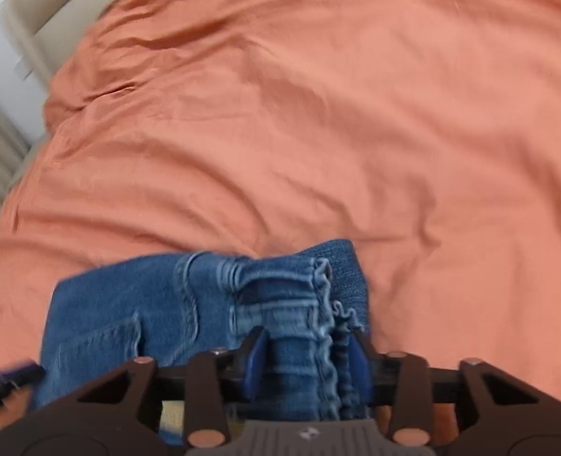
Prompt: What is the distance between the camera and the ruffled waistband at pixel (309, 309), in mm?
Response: 138 millimeters

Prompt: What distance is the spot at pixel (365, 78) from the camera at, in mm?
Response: 311 millimeters

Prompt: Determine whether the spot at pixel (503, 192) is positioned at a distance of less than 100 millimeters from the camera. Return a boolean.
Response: false

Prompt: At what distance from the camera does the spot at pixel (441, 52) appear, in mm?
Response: 298 millimeters

